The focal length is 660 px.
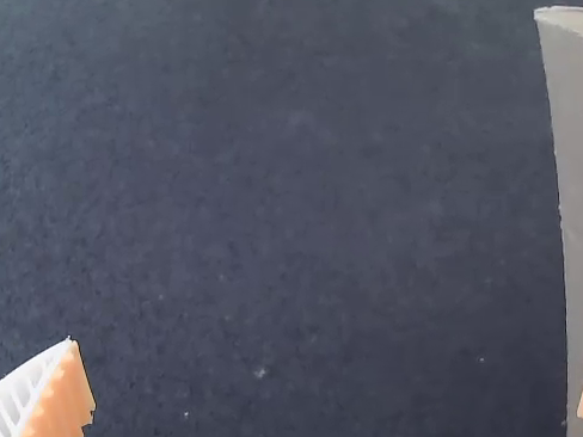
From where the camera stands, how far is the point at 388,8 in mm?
408

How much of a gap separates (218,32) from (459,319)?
0.224m

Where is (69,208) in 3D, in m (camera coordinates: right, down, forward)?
(-0.111, -0.006, 0.311)

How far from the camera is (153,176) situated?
1.063 feet

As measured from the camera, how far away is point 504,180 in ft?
1.089

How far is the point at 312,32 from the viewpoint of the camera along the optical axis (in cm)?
39.0

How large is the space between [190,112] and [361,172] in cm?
9.8

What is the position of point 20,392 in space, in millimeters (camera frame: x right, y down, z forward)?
(-50, 31, 107)

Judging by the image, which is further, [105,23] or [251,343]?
[105,23]

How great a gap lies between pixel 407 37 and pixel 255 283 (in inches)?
7.66

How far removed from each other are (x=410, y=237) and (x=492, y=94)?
0.118 metres

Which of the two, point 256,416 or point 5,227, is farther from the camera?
point 5,227

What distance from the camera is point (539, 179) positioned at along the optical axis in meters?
0.334

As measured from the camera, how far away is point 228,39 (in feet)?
1.257

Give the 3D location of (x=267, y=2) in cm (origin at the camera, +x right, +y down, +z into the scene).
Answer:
(-1.8, -14.0, 40.6)

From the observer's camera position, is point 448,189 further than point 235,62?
No

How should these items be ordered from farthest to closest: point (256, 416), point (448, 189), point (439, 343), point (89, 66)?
point (89, 66), point (448, 189), point (439, 343), point (256, 416)

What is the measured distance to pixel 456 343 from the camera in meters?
0.279

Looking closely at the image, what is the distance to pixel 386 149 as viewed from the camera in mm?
339

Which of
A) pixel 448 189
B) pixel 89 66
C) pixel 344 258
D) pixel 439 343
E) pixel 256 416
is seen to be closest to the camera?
pixel 256 416

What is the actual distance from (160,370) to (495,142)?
0.213 metres

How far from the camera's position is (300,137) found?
1.119ft

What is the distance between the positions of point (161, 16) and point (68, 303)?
204mm
